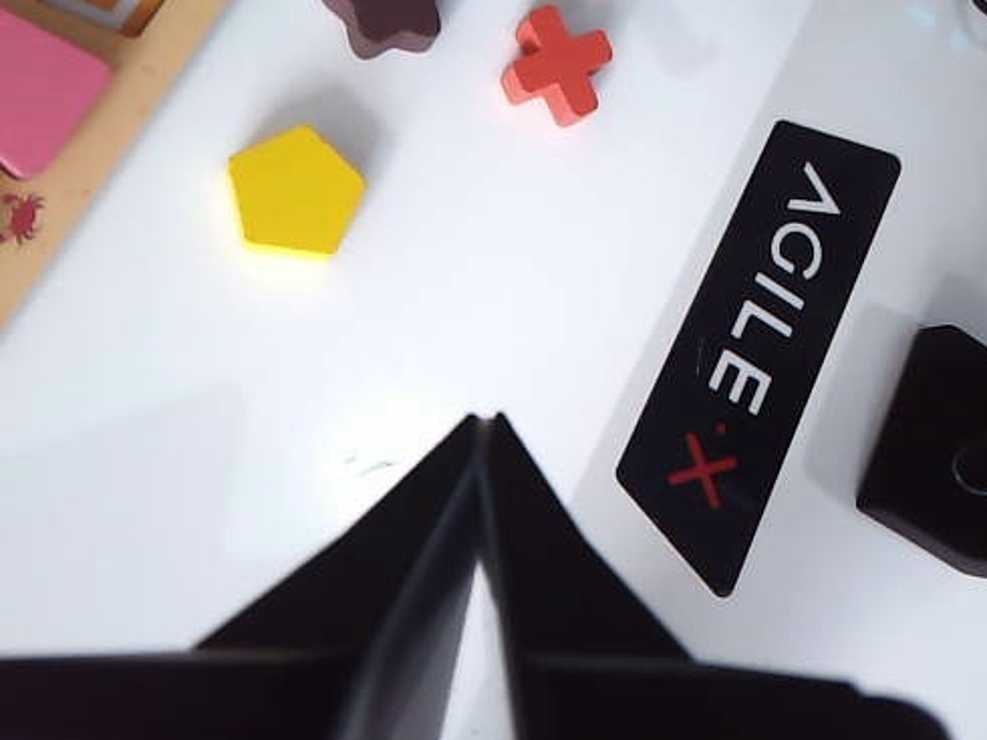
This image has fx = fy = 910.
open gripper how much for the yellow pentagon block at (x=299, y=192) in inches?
~1.4 inches.

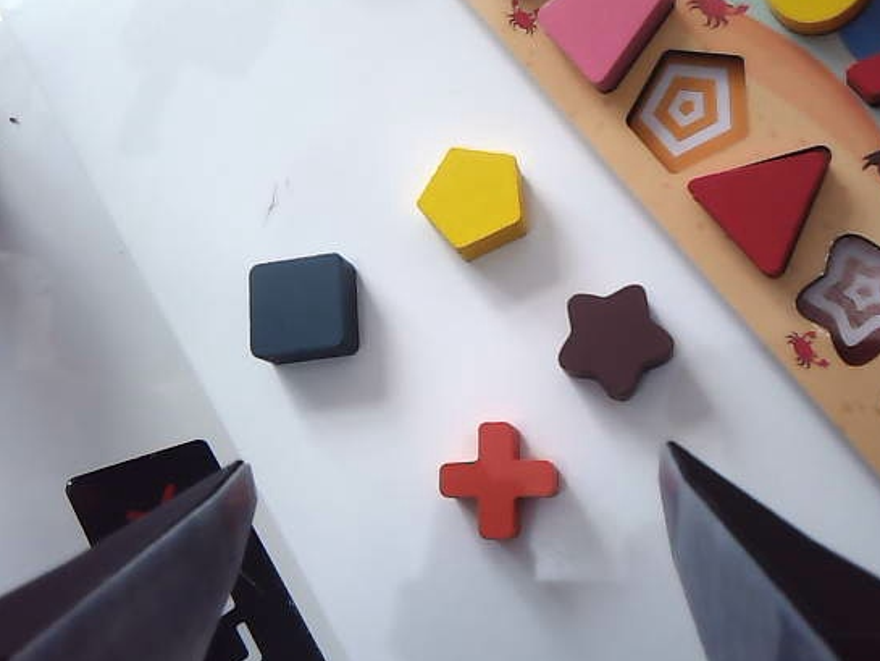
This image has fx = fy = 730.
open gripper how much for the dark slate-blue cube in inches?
~1.4 inches.

